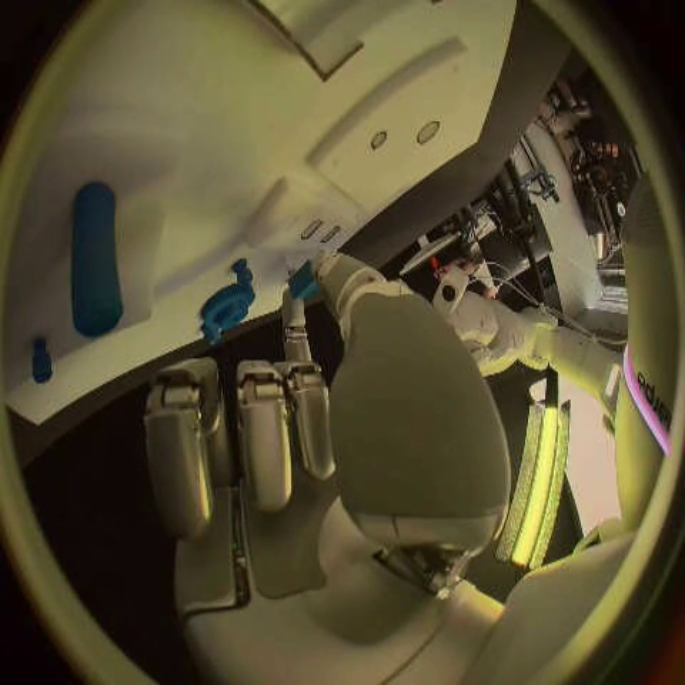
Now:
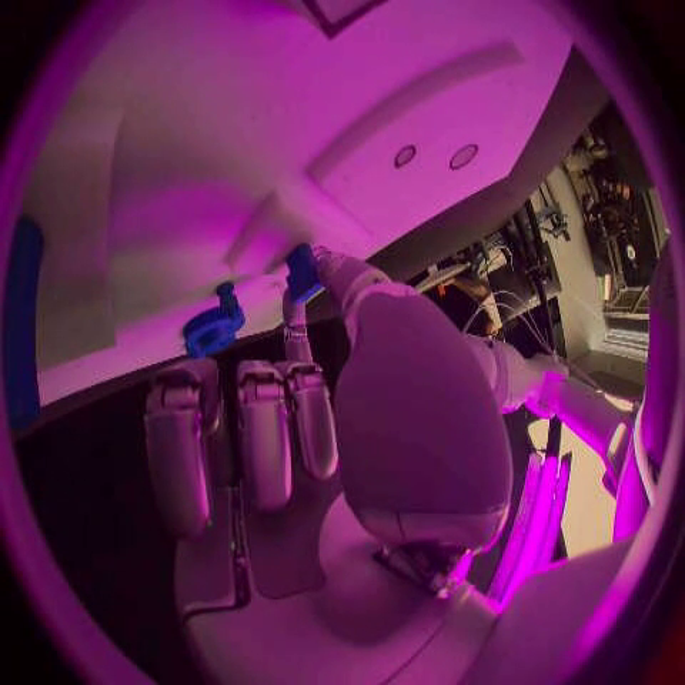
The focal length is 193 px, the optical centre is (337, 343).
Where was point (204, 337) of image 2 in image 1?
[220, 315]
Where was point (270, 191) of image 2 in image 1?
[279, 179]
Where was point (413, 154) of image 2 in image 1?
[385, 137]
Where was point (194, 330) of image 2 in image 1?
[211, 309]
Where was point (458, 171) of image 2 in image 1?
[427, 145]
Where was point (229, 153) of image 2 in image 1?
[251, 151]
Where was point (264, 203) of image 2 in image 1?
[275, 187]
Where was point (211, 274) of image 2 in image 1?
[229, 251]
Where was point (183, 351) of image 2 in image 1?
[199, 334]
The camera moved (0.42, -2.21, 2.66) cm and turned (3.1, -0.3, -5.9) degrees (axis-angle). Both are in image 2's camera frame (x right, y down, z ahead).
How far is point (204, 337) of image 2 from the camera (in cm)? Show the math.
In image 1: (220, 315)
Lens distortion: too large to triangulate
Estimated depth ≈ 15.4 cm
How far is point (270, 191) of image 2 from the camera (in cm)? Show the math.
In image 1: (279, 179)
Lens distortion: too large to triangulate
Estimated depth ≈ 7.5 cm
